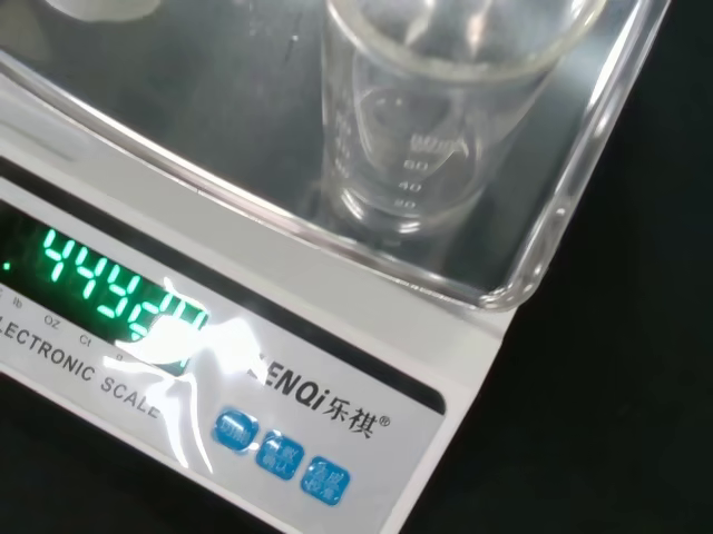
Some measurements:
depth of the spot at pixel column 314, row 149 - 19 centimeters
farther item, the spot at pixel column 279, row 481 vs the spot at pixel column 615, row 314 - The spot at pixel column 615, row 314
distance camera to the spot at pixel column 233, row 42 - 20 centimeters
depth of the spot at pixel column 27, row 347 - 22 centimeters
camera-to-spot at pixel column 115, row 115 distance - 19 centimeters
